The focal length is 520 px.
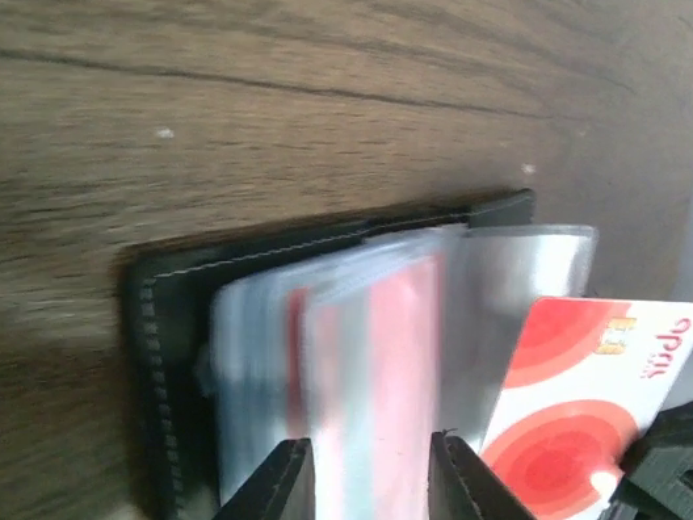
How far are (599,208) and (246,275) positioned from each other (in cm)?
24.9

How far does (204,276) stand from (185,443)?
0.031m

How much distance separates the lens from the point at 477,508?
0.062 metres

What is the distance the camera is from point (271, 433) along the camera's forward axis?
0.319 feet

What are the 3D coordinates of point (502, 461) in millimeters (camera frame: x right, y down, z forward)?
(45, 58, 143)

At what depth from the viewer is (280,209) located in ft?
0.348

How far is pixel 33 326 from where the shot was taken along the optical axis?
7.4 cm

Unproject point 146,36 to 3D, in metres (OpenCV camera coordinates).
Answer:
(-0.030, -0.034, 0.080)

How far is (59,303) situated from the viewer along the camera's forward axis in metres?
0.077

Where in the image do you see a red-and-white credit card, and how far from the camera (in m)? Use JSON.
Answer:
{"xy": [574, 394], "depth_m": 0.136}

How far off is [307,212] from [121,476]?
61mm

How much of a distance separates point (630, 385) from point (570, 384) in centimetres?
1.9

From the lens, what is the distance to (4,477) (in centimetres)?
7.4

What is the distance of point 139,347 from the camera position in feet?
0.281

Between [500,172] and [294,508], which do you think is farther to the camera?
[500,172]

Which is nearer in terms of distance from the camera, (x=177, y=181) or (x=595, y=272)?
(x=177, y=181)

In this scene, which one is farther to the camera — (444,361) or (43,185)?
(444,361)

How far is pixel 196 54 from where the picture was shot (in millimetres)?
87
